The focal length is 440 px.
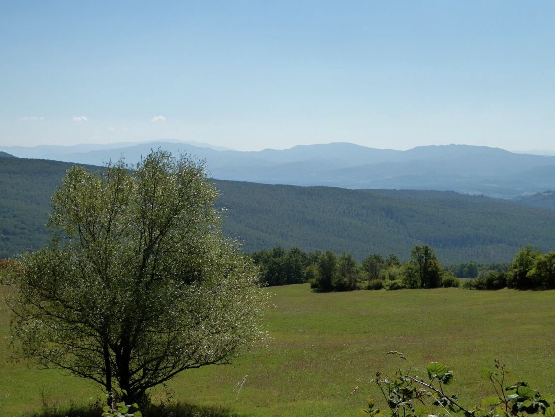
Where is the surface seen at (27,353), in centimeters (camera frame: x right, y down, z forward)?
(-1065, 614, 1868)

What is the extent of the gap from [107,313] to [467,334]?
30.0 metres

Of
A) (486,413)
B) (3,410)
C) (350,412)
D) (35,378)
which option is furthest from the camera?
(35,378)

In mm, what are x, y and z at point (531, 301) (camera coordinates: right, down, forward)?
(29036, 10629, 49405)

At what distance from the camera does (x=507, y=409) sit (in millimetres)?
3815

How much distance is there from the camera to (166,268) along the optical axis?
1994cm

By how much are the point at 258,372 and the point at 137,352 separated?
1427 centimetres

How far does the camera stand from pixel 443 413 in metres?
3.72

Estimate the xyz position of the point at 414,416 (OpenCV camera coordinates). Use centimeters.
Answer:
(123, 186, 390)

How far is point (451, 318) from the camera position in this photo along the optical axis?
4559 cm

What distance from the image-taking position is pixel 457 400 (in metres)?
4.12

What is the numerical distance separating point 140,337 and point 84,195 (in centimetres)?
686

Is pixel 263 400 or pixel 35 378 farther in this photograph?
pixel 35 378

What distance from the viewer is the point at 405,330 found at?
138ft

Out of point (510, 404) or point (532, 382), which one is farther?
point (532, 382)

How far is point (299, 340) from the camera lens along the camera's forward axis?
41.4 meters

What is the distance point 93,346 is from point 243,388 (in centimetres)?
1135

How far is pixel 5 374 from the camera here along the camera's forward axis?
32.0m

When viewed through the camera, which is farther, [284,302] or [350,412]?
[284,302]

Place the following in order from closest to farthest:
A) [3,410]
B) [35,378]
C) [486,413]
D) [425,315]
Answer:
[486,413] → [3,410] → [35,378] → [425,315]

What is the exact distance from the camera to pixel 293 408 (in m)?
20.8

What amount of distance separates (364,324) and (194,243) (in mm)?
31616

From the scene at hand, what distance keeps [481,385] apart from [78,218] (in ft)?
67.9
